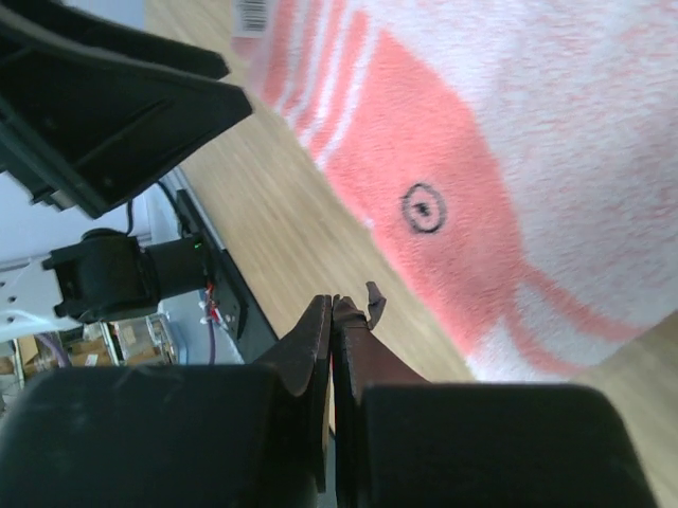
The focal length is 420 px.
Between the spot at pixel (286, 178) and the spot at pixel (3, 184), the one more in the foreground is the spot at pixel (286, 178).
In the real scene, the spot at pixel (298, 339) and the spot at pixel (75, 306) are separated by 0.37 meters, point to point.
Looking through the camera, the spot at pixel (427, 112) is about 0.15 meters away.
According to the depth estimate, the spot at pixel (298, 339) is 0.10 meters from the camera.
